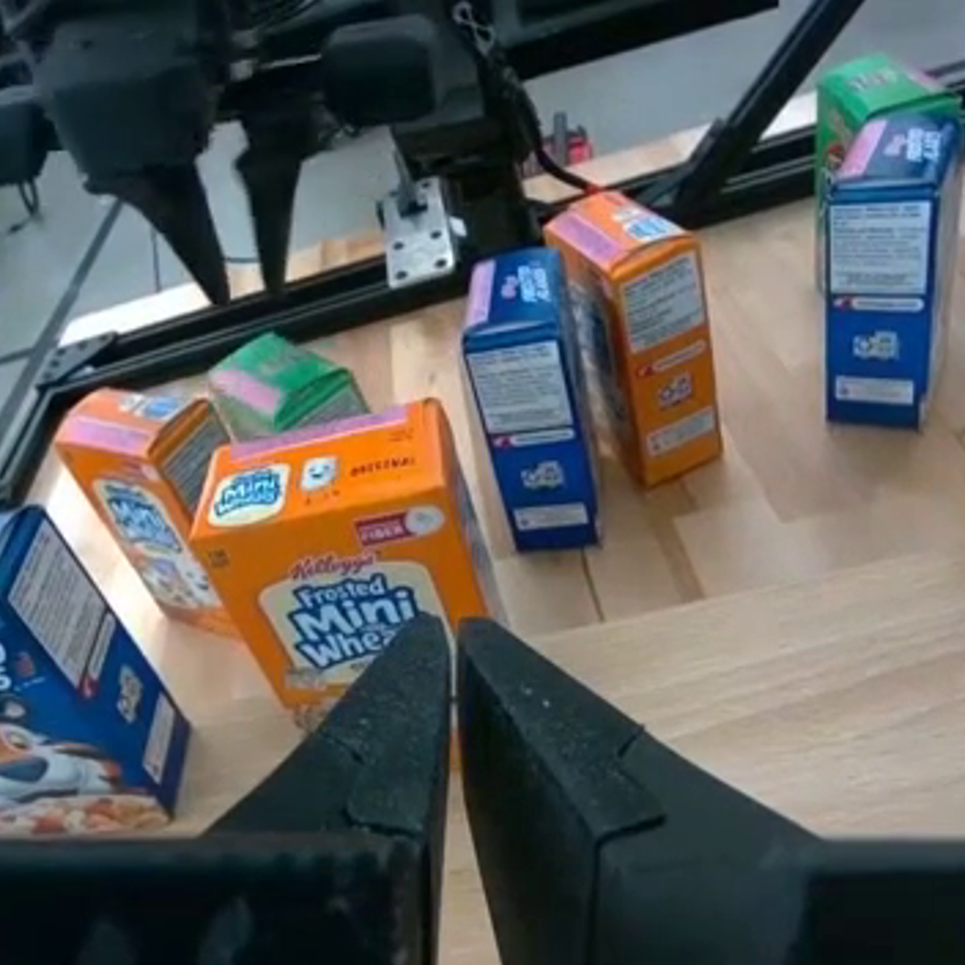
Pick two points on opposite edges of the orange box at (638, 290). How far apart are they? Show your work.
Actual size: about 13.6 cm
Endpoints: (606, 193), (696, 464)
Size in the image = sqrt((696 - 606)^2 + (464 - 193)^2) = 286 px
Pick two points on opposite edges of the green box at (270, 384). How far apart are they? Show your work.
Actual size: about 6.0 cm
Endpoints: (212, 398), (343, 368)
Size in the image = sqrt((343 - 212)^2 + (398 - 368)^2) = 134 px
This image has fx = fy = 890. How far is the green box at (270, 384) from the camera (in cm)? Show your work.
Distance from the camera = focal length * actual size / size in the image = 890 * 6.0 / 134 = 39.9 cm
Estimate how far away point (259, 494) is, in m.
0.241
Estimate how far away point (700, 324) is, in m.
0.393
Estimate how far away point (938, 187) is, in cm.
34.6
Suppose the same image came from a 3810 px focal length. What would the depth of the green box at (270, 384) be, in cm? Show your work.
Distance from the camera = focal length * actual size / size in the image = 3810 * 6.0 / 134 = 170.6 cm
